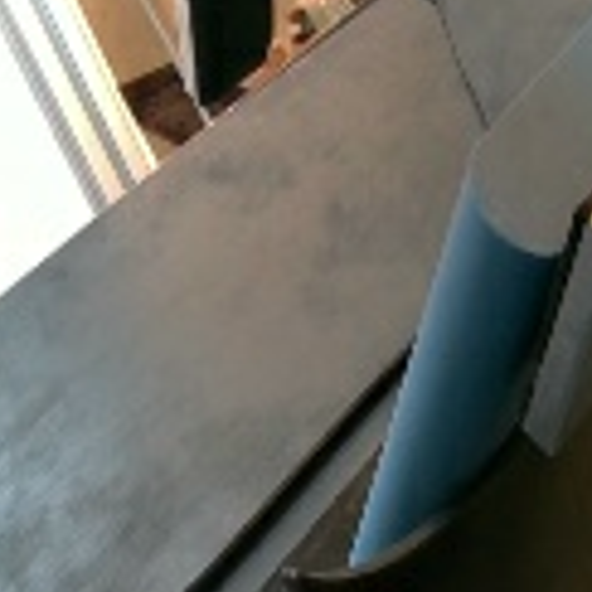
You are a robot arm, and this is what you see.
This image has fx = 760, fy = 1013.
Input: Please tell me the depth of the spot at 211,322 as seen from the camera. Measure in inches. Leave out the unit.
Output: 17.4
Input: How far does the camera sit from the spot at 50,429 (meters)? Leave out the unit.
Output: 0.406
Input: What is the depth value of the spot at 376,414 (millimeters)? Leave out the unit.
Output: 401
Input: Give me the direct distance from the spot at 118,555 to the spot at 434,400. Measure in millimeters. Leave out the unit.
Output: 265
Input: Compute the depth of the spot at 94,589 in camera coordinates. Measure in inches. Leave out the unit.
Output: 14.0
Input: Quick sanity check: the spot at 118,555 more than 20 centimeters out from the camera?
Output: Yes.
